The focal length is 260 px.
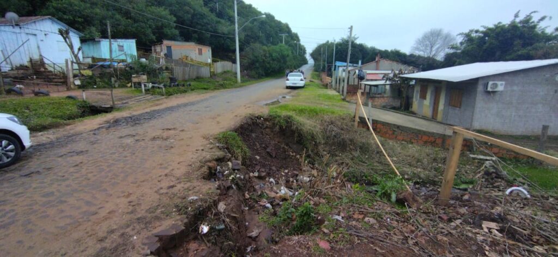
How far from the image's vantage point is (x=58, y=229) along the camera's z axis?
113 inches

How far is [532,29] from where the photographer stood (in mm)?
27094

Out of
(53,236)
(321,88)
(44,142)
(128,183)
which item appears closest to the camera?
(53,236)

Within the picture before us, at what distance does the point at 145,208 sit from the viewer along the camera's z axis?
3.30 metres

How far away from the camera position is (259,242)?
11.4 feet

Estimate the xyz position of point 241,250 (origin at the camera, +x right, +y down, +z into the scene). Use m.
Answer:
(-0.48, 1.54, 3.23)

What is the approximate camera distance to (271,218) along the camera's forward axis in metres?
4.01

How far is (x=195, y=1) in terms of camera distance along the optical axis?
3875 cm

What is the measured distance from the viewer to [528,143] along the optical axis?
401 inches

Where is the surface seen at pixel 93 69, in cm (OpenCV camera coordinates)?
(-1250, -394, 1730)

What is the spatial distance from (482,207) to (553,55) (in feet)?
105

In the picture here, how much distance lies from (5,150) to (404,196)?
6756 mm

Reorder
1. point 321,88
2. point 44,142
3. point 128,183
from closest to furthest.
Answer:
point 128,183 → point 44,142 → point 321,88

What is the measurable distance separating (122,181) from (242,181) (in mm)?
1968

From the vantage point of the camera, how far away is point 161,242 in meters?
2.73

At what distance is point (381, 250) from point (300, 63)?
243 ft

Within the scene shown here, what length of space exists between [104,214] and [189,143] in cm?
272

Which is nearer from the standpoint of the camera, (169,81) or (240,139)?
(240,139)

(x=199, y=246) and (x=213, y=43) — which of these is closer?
(x=199, y=246)

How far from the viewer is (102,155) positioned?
4988mm

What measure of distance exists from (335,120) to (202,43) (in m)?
36.4

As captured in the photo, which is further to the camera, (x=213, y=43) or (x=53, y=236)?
(x=213, y=43)

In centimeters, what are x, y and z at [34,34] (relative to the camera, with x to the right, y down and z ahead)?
(-1629, -627, 1712)
